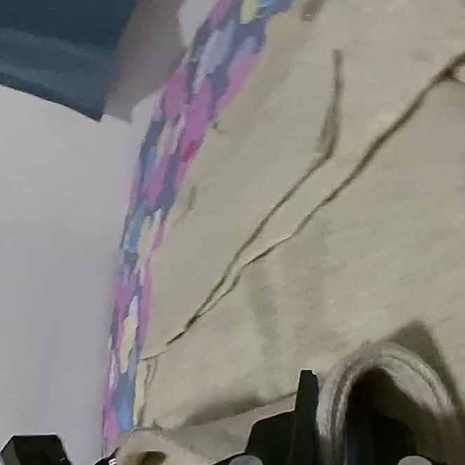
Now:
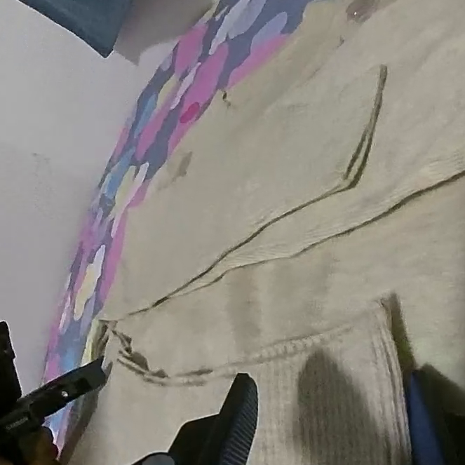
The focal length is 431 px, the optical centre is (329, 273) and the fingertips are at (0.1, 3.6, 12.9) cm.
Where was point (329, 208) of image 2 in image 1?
[315, 181]
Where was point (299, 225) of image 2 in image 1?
[294, 205]
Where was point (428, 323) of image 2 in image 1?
[412, 246]
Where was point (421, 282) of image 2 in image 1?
[399, 212]
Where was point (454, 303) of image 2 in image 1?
[428, 217]
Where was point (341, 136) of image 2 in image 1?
[314, 118]
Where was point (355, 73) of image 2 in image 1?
[316, 63]
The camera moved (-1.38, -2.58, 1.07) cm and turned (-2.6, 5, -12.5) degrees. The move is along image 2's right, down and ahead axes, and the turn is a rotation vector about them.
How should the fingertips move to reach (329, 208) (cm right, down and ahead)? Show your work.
Match in image 1: (315, 181)
Lens distortion: small
Corrected for the turn = (315, 181) rotated by (2.6, -5, 12.5) degrees = (300, 155)
Shift in y = 155 − 208 = -53 px
Pixels from centre = 155 − 273 = -118 px
Depth = (focal length × move down − pixels from centre × move ahead) / shift = (431 × (-2.58) − (-118) × 1.07) / (-53) = (-1111.98 − (-126.26)) / (-53) = -985.72 / (-53) = 18.6 cm
Right of the camera = (x − centre x) × depth / focal length = (329 − 329) × 18.6 / 431 = 0.0 cm
Down from the camera = (y − centre y) × depth / focal length = (208 − 273) × 18.6 / 431 = -2.8 cm
Offset = (right, down, depth) − fingertips = (0.0, -2.8, 18.6) − (0.1, 3.6, 12.9) = (-0.1, -6.4, 5.7) cm
If I closed now, would that point be between the fingertips? no
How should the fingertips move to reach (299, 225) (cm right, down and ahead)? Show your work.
Match in image 1: (294, 205)
Lens distortion: small
Corrected for the turn = (294, 205) rotated by (2.6, -5, 12.5) degrees = (274, 174)
Shift in y = 174 − 225 = -51 px
Pixels from centre = 174 − 273 = -99 px
Depth = (focal length × move down − pixels from centre × move ahead) / shift = (431 × (-2.58) − (-99) × 1.07) / (-51) = (-1111.98 − (-105.93)) / (-51) = -1006.05 / (-51) = 19.7 cm
Right of the camera = (x − centre x) × depth / focal length = (299 − 329) × 19.7 / 431 = -1.4 cm
Down from the camera = (y − centre y) × depth / focal length = (225 − 273) × 19.7 / 431 = -2.2 cm
Offset = (right, down, depth) − fingertips = (-1.4, -2.2, 19.7) − (0.1, 3.6, 12.9) = (-1.5, -5.8, 6.8) cm
If I closed now, would that point be between the fingertips? no
